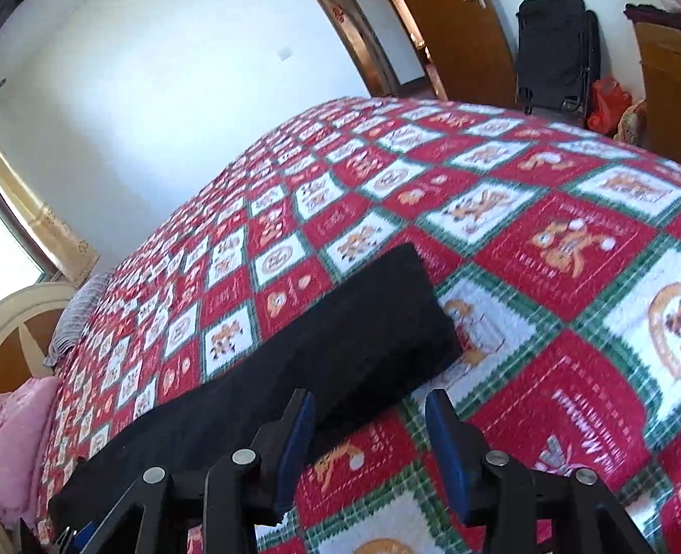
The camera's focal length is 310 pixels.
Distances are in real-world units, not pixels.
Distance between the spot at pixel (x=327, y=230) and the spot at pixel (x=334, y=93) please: 2233 mm.
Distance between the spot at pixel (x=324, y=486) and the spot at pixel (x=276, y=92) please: 2471 mm.
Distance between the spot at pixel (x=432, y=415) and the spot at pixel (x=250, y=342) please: 261 mm.
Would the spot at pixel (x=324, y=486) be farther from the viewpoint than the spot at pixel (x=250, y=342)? No.
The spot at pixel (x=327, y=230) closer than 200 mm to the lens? No.
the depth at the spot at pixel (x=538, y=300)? 141 mm.
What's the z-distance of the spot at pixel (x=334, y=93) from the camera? 2159 mm.
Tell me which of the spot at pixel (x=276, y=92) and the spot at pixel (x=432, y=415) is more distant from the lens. The spot at pixel (x=276, y=92).
